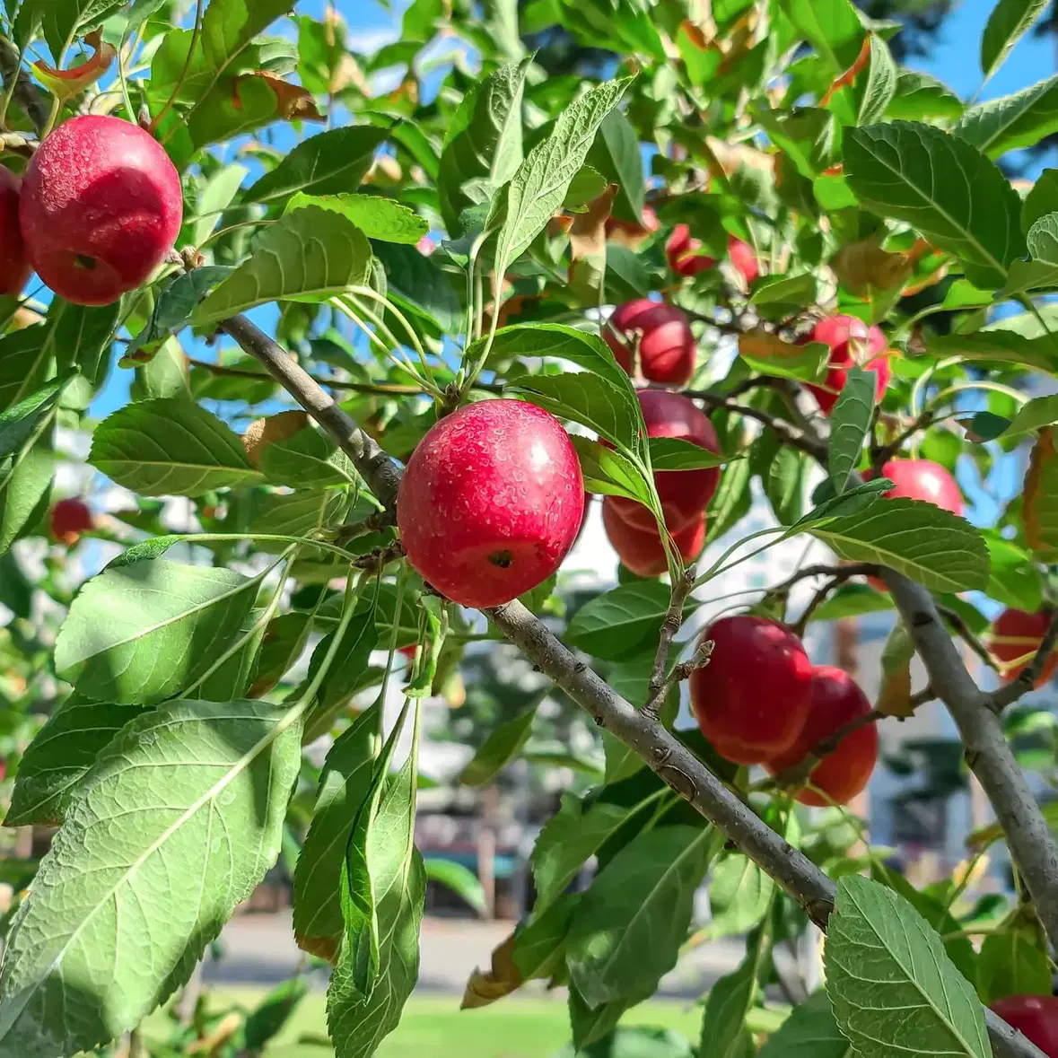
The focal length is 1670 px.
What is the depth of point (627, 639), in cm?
62.5
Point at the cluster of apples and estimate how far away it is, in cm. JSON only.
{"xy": [781, 708], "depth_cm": 63.1}
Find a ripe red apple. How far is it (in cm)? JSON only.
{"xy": [490, 502], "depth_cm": 45.1}
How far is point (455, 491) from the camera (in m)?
0.454
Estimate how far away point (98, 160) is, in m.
0.506
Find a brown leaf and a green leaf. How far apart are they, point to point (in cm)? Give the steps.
Brown leaf: at (284, 96), depth ≈ 60.4 cm
Green leaf: at (332, 835), depth ≈ 52.0 cm
Difference across the image ≈ 25.4 cm
Depth difference = 60.4 − 52.0 = 8.4 cm
Total distance = √(difference across the image² + depth difference²) = √(25.4² + 8.4²) = 26.8 cm
